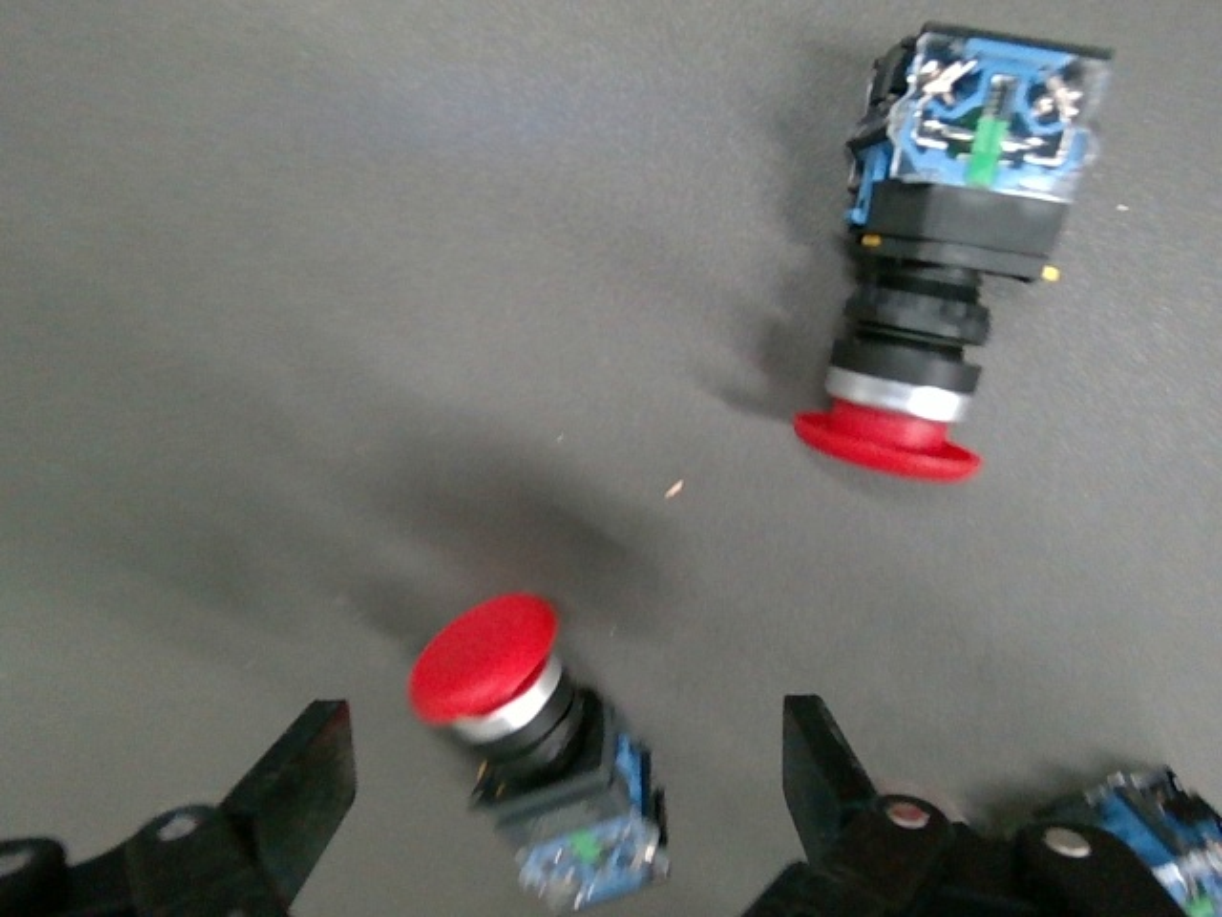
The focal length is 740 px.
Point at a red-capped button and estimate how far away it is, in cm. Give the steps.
Pixel: (489, 654)
Opposite edges: (414, 706), (552, 613)
Apparent span = sqrt((552 - 414)^2 + (706 - 613)^2) = 166 px
Real span ≈ 3.6 cm
Depth = focal length * real span / apparent span = 740 * 3.6 / 166 = 16.0 cm
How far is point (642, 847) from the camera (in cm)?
16.7
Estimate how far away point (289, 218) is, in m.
0.16
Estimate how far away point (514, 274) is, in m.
0.16
